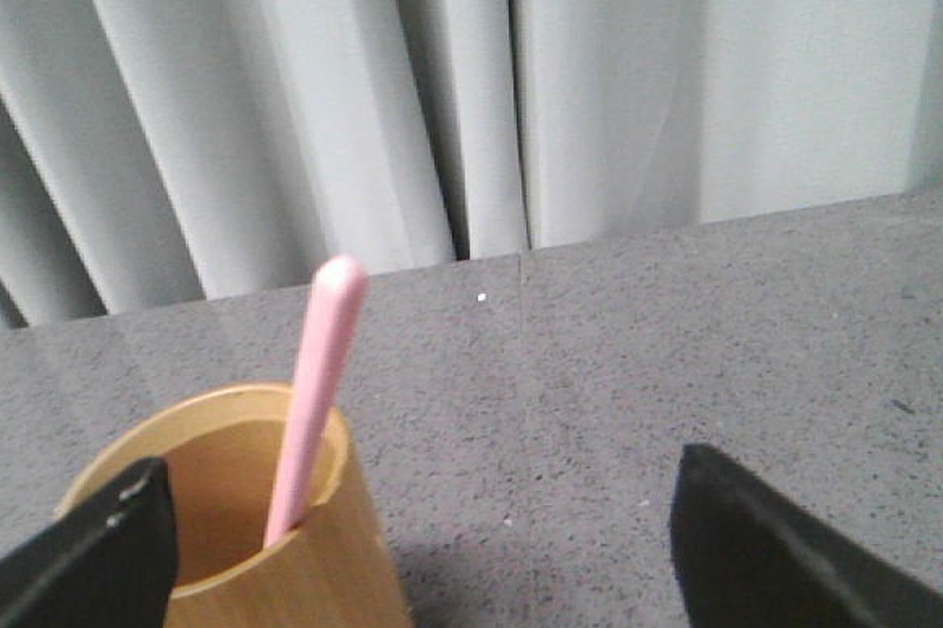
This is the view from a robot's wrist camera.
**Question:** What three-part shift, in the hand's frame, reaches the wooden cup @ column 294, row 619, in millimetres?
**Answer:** Left by 35mm / down by 75mm / forward by 60mm

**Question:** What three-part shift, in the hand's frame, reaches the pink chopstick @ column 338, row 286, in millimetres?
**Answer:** Left by 17mm / up by 25mm / forward by 26mm

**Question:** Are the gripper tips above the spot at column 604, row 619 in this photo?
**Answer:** Yes

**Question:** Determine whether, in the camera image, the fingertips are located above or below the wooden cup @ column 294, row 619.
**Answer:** Above

